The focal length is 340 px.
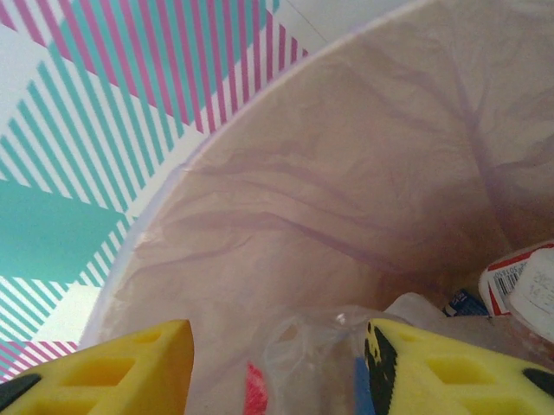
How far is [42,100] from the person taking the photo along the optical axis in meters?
0.18

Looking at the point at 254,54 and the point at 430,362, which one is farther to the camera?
the point at 254,54

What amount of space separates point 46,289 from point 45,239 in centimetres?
5.8

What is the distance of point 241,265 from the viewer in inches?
6.72

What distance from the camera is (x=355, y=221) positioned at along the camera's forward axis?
0.18 metres

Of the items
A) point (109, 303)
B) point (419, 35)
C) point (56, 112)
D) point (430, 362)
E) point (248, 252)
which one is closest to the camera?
point (430, 362)

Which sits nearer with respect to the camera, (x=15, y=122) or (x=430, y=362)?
(x=430, y=362)

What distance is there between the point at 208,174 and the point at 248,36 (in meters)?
0.12

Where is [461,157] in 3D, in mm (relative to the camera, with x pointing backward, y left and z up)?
(-142, -79, 21)

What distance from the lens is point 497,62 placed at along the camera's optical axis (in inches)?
3.61

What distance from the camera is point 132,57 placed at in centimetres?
18.7

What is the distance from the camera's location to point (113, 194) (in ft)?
0.80

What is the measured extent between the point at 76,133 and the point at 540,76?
221 millimetres

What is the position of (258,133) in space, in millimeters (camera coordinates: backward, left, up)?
(-123, 5, 27)

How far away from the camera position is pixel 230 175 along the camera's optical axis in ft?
0.44

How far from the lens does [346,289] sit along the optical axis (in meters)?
0.21

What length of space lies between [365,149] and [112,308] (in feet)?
0.39
